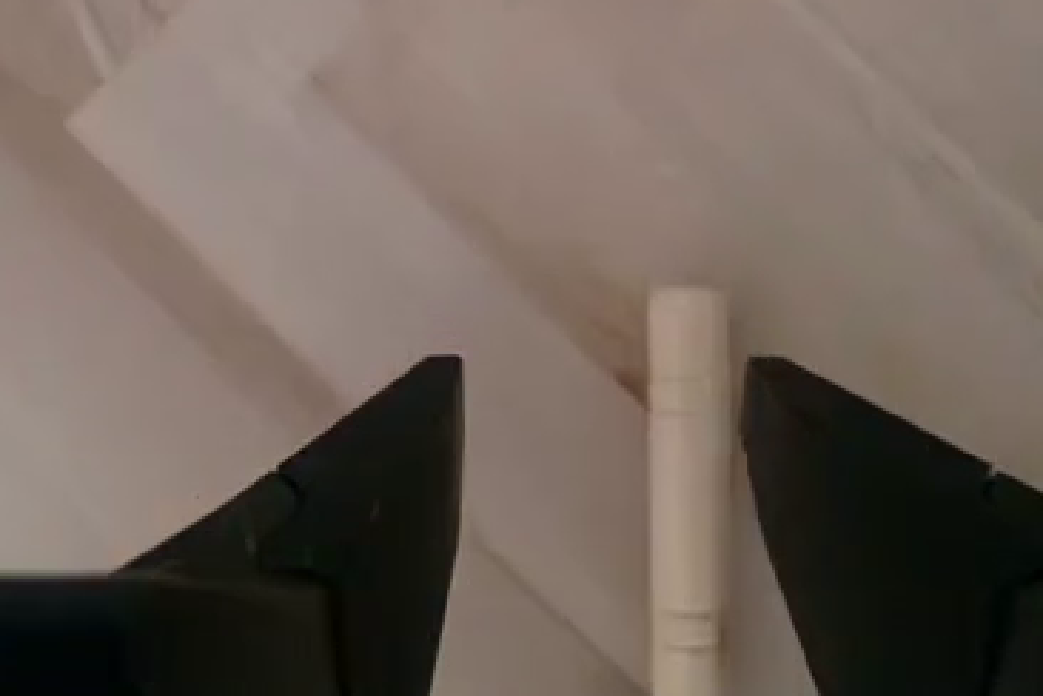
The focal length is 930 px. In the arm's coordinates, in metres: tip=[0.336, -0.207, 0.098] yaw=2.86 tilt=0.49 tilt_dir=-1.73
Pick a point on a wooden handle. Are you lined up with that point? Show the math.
Wooden handle: at (685, 318)
Spot straight below the gripper: (601, 391)
Offset right in the image ≈ 0.017 m
Offset up in the image ≈ 0.015 m
Image right, in the arm's axes = (cos(yaw), sin(yaw)) = (cos(2.86), sin(2.86)) = (-0.961, 0.278)
Image up, in the arm's axes = (-sin(yaw), cos(yaw)) = (-0.278, -0.961)
Move = offset right × image right + offset up × image up = 0.017 × (-0.961, 0.278) + 0.015 × (-0.278, -0.961) = (-0.021, -0.010) m
Goal = tip + move = (0.336, -0.207) + (-0.021, -0.010) = (0.315, -0.217) m
Distance to move = √((-0.021)² + (-0.010)²) = 0.023 m
Lined up (within 0.02 m)? 0.023 ≥ 0.02, so no
